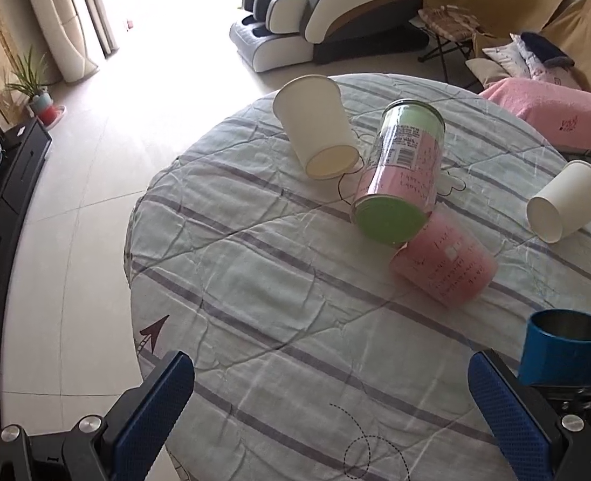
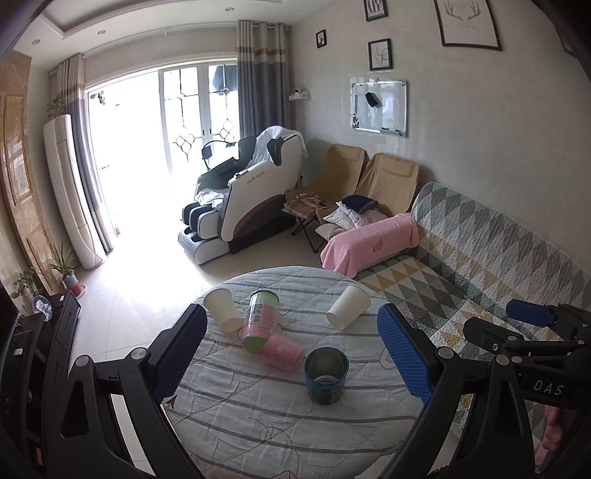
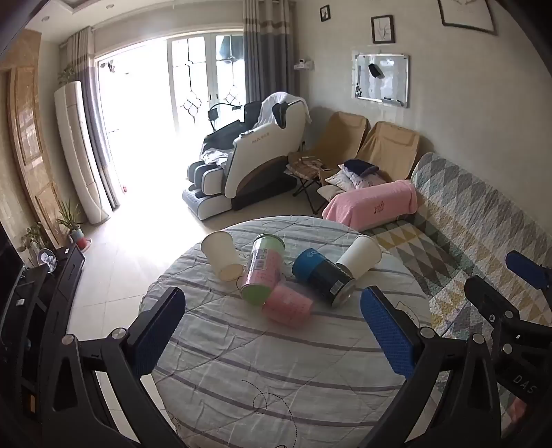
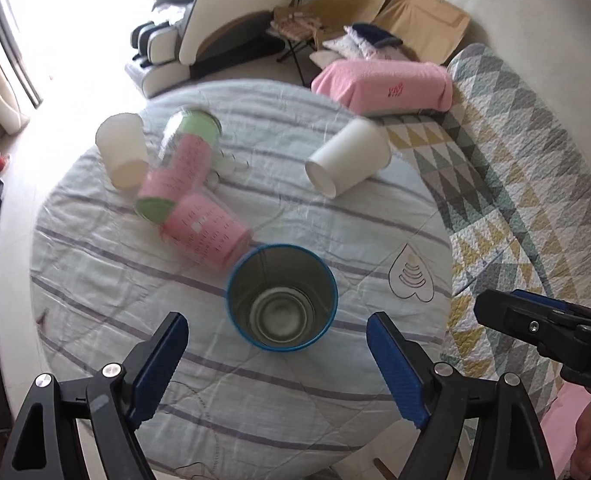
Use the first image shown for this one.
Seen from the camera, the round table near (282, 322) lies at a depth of 25cm.
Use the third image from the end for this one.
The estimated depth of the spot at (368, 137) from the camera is 170cm.
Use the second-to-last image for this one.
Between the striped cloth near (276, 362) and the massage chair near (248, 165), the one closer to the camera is the striped cloth.
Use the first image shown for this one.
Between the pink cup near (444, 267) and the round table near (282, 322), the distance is 13cm.
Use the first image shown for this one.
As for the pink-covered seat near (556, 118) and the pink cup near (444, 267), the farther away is the pink-covered seat.
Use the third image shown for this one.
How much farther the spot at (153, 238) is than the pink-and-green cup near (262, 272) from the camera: 133cm.
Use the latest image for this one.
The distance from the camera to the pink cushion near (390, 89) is 79cm.
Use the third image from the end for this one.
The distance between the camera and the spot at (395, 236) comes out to 118cm.
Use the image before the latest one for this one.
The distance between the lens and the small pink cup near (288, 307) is 31cm.
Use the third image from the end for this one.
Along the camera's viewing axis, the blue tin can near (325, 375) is 37cm out.
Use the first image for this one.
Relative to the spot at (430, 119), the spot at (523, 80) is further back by 41cm.
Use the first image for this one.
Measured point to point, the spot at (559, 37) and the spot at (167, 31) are 256cm apart.
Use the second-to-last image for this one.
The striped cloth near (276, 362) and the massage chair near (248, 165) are 168cm apart.
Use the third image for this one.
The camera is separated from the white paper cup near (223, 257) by 40cm.
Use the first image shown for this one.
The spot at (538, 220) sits 28cm from the camera.
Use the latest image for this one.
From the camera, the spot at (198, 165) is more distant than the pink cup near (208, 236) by 4cm.
